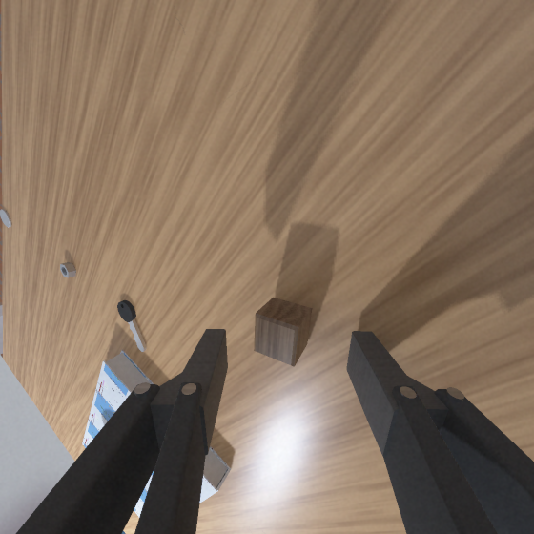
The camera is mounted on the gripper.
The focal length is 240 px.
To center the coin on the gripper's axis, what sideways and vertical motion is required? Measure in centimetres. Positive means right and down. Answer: -30.2, -3.9
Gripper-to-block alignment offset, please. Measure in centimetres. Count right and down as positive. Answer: -0.3, -1.4
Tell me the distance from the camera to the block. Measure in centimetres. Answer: 11.0
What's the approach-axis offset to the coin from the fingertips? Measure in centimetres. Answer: 17.1
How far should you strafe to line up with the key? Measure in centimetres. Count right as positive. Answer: -12.6
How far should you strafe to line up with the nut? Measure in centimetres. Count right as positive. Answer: -19.8
